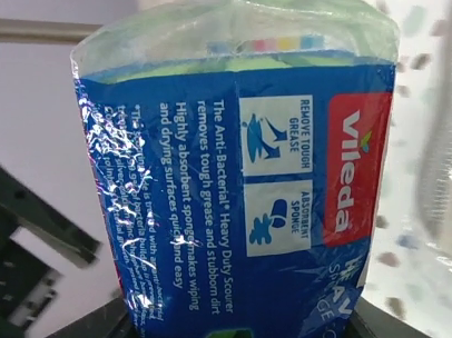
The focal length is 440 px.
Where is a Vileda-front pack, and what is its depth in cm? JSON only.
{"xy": [234, 107], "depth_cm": 7.6}
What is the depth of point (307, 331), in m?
0.094
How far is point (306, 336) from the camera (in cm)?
9.4
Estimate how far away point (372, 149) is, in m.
0.083
